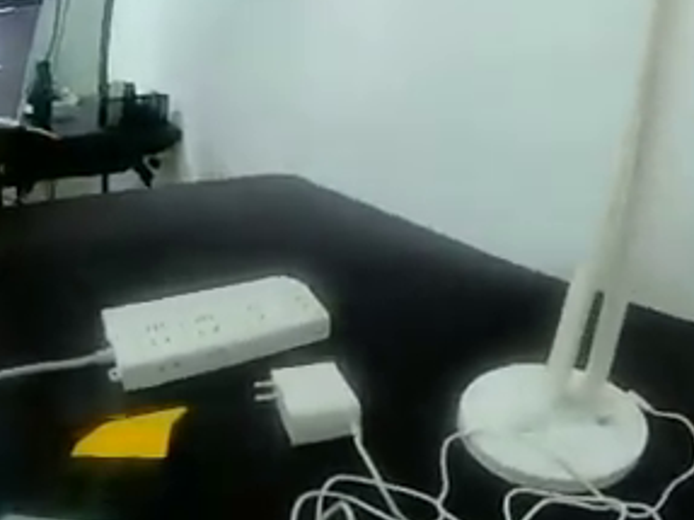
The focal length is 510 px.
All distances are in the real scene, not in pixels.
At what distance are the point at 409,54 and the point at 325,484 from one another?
26.14 inches

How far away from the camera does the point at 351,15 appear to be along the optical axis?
2.808ft

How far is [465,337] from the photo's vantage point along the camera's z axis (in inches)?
19.42

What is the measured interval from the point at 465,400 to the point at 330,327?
0.505ft

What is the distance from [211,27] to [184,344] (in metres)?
1.180

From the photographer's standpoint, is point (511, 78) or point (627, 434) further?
point (511, 78)

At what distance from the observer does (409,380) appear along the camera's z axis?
16.76 inches

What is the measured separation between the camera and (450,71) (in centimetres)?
70.7

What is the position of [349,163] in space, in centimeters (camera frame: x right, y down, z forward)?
(0.2, -17.7, 93.4)

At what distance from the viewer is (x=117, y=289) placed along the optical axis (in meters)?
0.542

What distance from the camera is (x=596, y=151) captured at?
1.822 feet

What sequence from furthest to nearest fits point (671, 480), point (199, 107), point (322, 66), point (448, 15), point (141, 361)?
point (199, 107) > point (322, 66) > point (448, 15) > point (141, 361) > point (671, 480)

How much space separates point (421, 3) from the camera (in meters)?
0.724

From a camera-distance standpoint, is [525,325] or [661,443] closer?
[661,443]

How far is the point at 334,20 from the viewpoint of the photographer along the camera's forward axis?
89.3 cm

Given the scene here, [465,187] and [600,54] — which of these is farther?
[465,187]

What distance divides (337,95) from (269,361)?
624 millimetres

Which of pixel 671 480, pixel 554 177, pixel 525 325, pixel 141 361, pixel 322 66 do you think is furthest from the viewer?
pixel 322 66

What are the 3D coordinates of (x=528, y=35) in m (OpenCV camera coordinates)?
(0.230, -0.296, 0.592)

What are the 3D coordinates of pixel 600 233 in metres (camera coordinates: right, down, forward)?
(0.161, -0.015, 0.298)

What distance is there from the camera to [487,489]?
1.002 feet

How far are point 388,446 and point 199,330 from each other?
185 millimetres

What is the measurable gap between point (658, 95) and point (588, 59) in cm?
32.7
